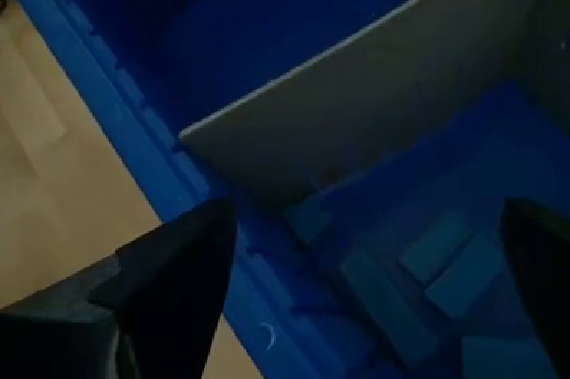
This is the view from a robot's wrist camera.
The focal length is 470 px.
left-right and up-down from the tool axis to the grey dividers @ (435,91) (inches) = 2.8 to the right, 1.3 down
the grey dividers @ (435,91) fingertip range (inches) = 9.6
